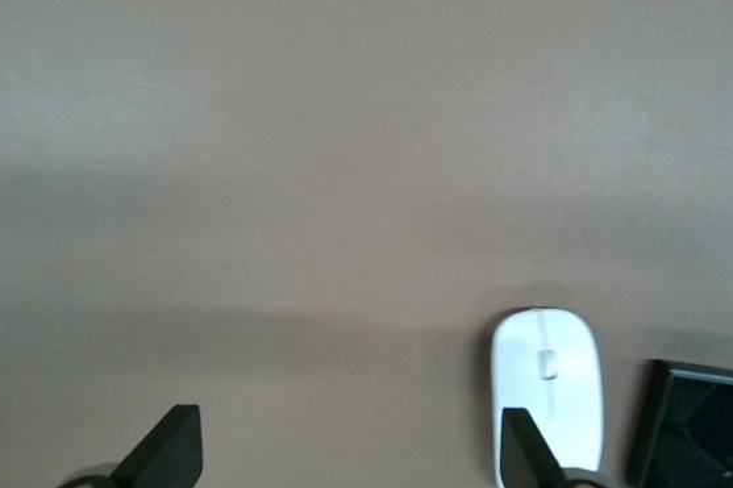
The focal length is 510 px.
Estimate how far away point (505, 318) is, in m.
0.276
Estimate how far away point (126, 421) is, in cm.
28.5
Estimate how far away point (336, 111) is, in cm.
26.4
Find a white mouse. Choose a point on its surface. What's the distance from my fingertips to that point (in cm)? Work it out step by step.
Where the fingertips would meet: at (351, 436), depth ≈ 16.4 cm
White mouse: at (544, 355), depth ≈ 26.8 cm
Ahead = object depth - fingertip depth = 26.8 - 16.4 = 10.4 cm
Right of the fingertips ≈ 9.5 cm
Down from the fingertips ≈ -0.3 cm
Straight-line distance = √(ahead² + right² + down²) = √(10.4² + 9.5² + (-0.3)²) = 14.1 cm
